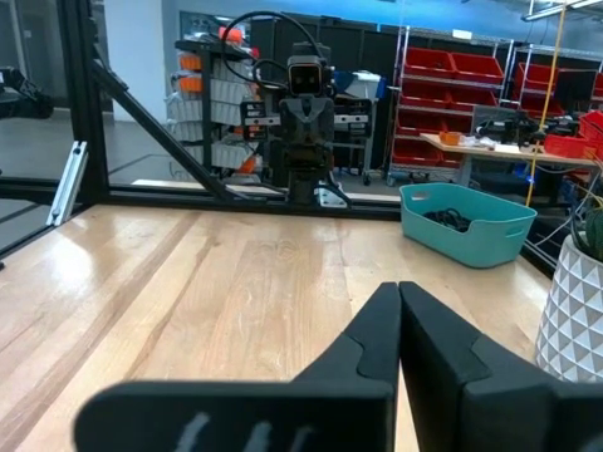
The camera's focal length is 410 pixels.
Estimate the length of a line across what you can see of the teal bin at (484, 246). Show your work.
Actual size: about 20.3 cm
Edge pixels: (402, 205), (522, 244)
Size in pixels = sqrt((522 - 402)^2 + (244 - 205)^2) = 126 px
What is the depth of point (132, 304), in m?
0.409
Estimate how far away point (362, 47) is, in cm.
400.3
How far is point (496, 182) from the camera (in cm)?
330.4
